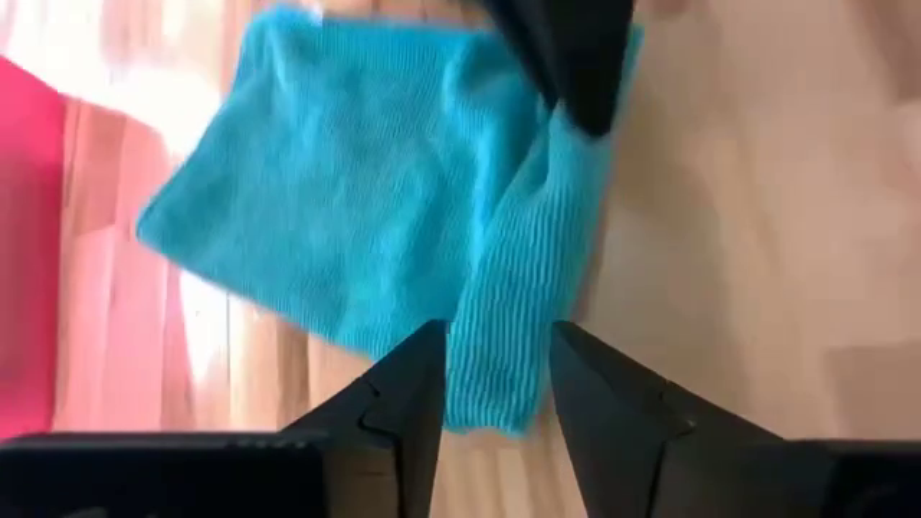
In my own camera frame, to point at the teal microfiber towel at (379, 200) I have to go up.
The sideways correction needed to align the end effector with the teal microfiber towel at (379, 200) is 4.6 cm left.
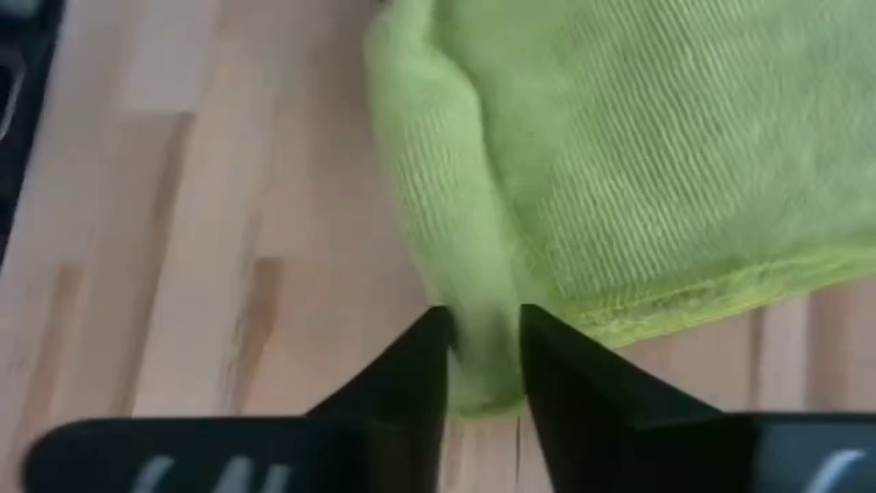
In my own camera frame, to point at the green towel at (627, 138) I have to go up.
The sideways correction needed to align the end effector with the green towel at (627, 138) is 4.4 cm right.
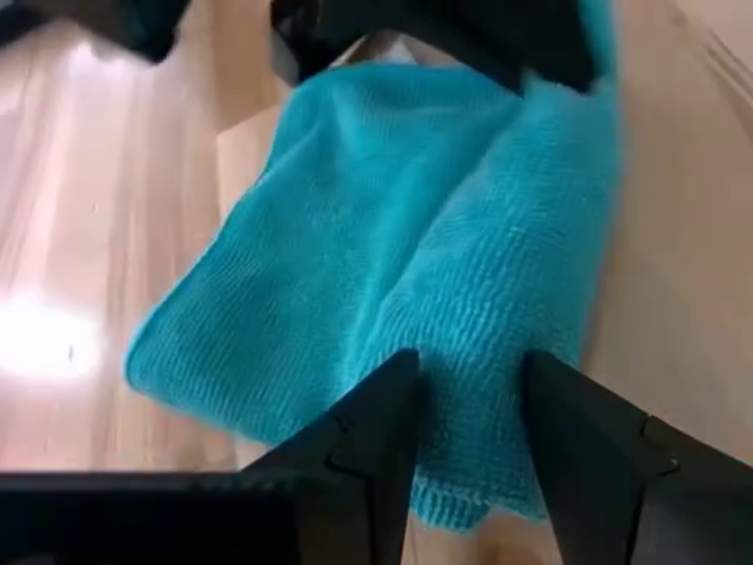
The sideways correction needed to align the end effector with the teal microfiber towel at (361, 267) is 3.2 cm left.
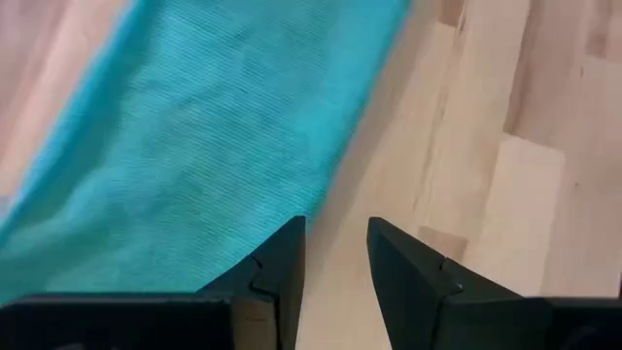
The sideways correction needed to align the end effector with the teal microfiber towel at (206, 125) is 6.7 cm left.
